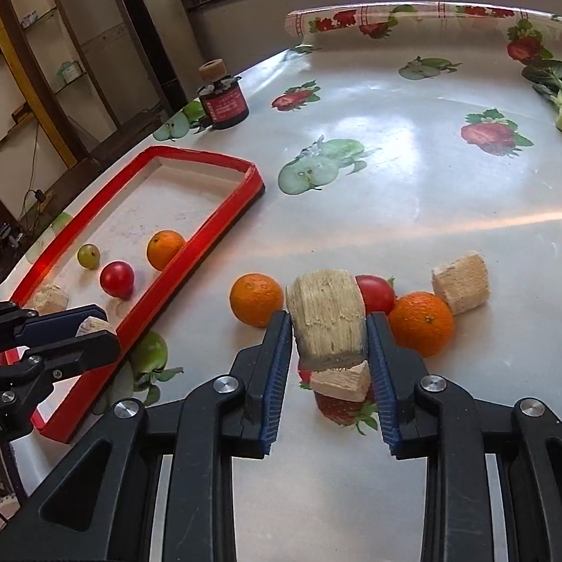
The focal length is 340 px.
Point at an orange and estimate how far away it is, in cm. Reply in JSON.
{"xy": [255, 295], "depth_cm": 20.1}
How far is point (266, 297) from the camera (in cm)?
20.2
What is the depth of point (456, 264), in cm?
18.1
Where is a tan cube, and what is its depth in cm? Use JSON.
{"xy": [460, 283], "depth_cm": 17.7}
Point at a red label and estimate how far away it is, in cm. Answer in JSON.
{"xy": [231, 104], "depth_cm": 41.0}
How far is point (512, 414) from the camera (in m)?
0.07
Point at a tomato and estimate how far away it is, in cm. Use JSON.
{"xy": [116, 278], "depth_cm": 24.2}
